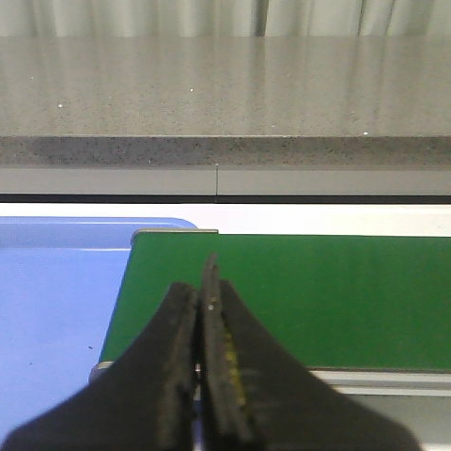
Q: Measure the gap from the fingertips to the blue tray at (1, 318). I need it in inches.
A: ~14.0 inches
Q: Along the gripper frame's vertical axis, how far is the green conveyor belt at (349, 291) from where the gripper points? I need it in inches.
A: 4.4 inches down
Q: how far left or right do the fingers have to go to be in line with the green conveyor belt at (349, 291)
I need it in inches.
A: 4.6 inches to the right
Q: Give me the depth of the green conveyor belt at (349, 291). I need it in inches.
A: ~13.8 inches
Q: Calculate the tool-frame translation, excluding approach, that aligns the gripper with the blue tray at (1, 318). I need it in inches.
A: 6.8 inches to the left, 6.6 inches down
